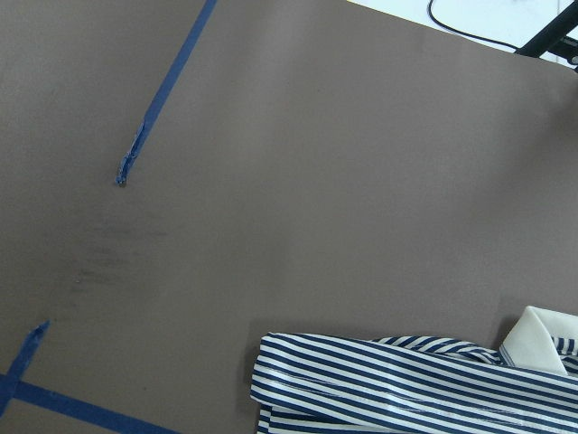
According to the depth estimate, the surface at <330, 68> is 37.8 cm from the camera.
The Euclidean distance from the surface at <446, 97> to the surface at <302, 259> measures 20.8 cm.
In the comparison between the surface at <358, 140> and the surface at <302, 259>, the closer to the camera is the surface at <302, 259>.
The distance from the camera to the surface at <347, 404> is 26.6 cm.
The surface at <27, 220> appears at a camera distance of 29.3 cm.
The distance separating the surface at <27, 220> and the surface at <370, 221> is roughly 24.8 cm.
